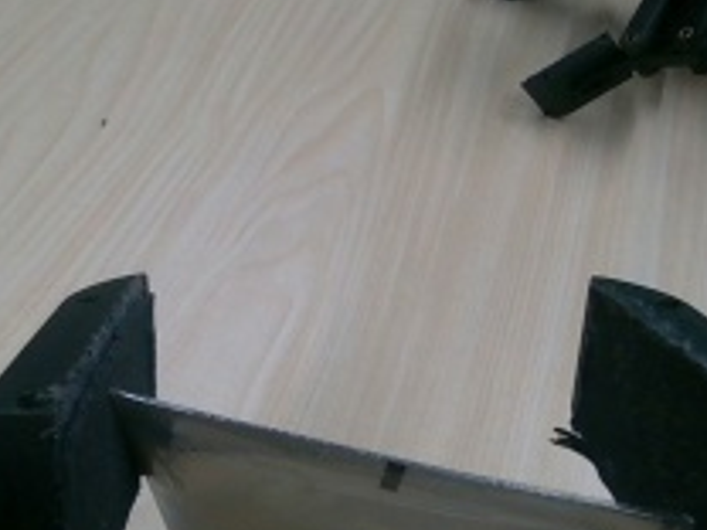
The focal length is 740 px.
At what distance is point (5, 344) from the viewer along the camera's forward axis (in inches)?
9.60

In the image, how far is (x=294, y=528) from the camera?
7.7cm

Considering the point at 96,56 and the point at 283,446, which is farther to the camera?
the point at 96,56

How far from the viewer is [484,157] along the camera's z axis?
32.2 centimetres

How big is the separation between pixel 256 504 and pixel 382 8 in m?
0.351

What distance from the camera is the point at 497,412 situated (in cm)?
24.5

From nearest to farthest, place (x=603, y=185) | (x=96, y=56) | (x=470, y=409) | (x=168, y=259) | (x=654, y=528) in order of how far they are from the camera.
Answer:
(x=654, y=528) → (x=470, y=409) → (x=168, y=259) → (x=603, y=185) → (x=96, y=56)

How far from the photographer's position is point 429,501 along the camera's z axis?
0.222 ft

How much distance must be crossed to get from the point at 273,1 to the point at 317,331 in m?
0.207

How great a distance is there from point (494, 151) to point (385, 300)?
0.319 ft

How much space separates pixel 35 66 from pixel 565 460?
11.21 inches

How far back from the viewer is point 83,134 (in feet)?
1.023

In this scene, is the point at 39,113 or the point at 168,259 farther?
the point at 39,113

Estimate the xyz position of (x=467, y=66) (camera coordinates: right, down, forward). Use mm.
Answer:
(54, -96, 363)

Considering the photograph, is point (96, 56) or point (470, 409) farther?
point (96, 56)

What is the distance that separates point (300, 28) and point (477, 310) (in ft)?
0.601

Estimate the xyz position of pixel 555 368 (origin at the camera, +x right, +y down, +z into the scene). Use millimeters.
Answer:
(69, 36, 258)

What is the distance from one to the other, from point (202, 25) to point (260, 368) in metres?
0.201

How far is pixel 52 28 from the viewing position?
35.7 centimetres

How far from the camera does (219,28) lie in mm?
366

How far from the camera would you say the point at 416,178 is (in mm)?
310

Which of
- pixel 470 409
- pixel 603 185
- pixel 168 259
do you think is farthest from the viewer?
pixel 603 185

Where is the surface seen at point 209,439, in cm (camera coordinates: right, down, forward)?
(-1.4, 1.7, 7.2)
